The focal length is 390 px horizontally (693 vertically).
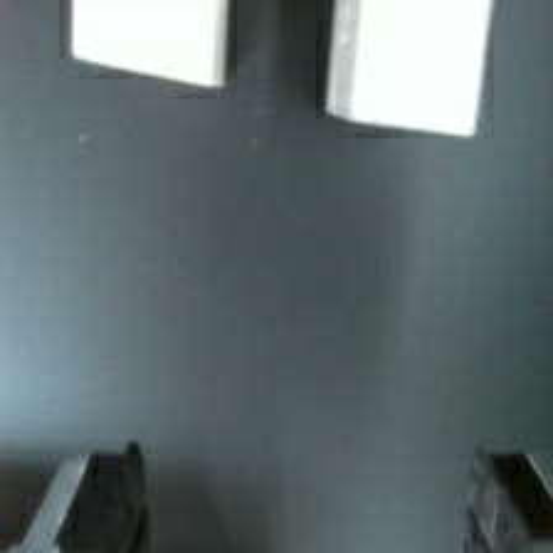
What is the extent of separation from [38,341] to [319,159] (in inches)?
3.74

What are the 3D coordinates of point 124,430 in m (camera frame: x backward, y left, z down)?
(-0.131, 0.052, 0.030)

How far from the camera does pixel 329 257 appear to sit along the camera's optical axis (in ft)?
0.419

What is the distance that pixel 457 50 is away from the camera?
0.089 m

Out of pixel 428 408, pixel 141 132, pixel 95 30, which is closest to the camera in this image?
pixel 95 30

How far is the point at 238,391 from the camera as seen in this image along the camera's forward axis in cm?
13.2

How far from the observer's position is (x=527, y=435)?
0.143 metres

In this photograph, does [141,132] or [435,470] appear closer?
[141,132]

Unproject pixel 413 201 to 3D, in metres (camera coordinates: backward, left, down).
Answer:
(-0.127, -0.043, -0.013)

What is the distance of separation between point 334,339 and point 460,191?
0.049m

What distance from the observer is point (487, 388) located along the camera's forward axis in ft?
0.457

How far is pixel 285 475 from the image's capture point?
0.138 metres

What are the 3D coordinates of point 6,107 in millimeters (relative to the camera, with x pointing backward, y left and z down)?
(-113, 80, -27)

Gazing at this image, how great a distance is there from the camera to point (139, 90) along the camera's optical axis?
11.5 centimetres

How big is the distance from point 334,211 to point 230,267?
0.115 ft

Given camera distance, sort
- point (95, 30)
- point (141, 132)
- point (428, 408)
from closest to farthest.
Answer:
point (95, 30) < point (141, 132) < point (428, 408)

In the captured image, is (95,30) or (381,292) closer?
(95,30)

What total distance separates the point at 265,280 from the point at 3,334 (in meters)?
0.083

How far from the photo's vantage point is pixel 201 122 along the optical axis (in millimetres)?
118

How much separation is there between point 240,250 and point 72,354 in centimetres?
5.7

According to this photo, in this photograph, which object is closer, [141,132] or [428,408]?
[141,132]

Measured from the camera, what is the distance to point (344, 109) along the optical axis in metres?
0.096
